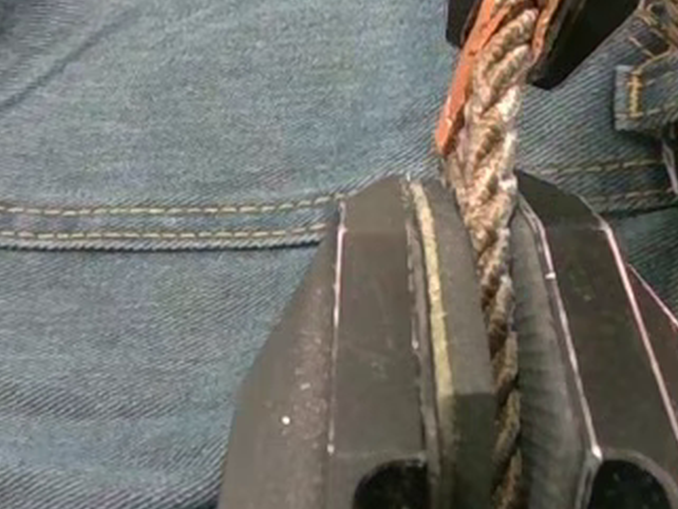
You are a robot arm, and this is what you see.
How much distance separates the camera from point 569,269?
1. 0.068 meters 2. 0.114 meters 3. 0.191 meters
1. 0.068 meters
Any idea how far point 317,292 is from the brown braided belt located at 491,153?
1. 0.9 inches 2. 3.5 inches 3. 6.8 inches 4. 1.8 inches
1. 0.9 inches
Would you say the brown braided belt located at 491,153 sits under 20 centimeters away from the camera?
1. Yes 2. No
1. Yes
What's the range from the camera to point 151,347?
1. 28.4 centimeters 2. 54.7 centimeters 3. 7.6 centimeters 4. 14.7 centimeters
4. 14.7 centimeters
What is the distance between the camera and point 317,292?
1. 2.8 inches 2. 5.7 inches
1. 2.8 inches
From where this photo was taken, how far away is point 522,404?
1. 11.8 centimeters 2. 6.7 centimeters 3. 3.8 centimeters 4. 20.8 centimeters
2. 6.7 centimeters
